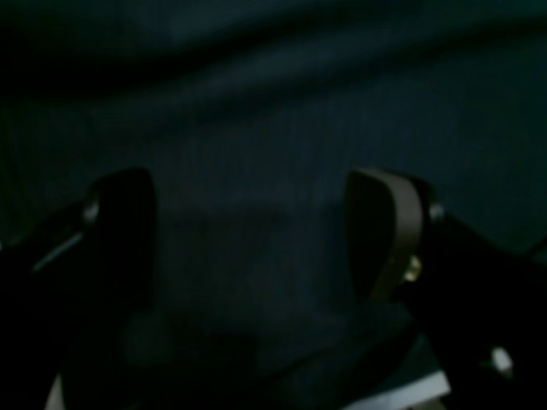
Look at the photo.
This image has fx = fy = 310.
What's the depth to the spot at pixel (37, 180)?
approximately 11 cm
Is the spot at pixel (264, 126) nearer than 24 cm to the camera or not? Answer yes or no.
yes
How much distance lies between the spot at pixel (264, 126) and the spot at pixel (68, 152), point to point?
approximately 7 cm
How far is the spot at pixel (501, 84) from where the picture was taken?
approximately 16 cm
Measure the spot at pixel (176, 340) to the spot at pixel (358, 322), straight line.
approximately 8 cm
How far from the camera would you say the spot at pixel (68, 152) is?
approximately 11 cm
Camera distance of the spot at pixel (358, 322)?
approximately 14 cm
